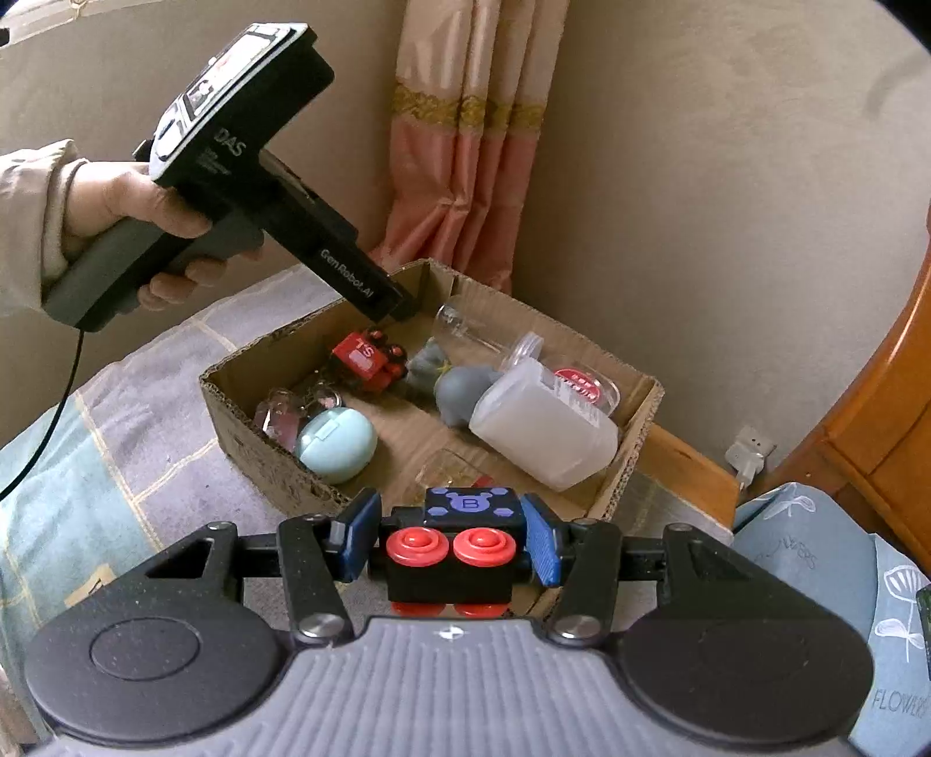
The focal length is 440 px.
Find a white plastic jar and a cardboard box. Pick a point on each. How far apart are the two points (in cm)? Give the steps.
White plastic jar: at (531, 416), depth ≈ 26.8 cm
Cardboard box: at (285, 356), depth ≈ 30.5 cm
Gap in the image plane ≈ 17.7 cm
Depth gap = 30.5 − 26.8 = 3.7 cm
Distance = √(gap in the image plane² + depth gap²) = √(17.7² + 3.7²) = 18.1 cm
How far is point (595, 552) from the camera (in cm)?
8.2
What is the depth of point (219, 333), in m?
0.376
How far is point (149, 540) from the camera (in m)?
0.234
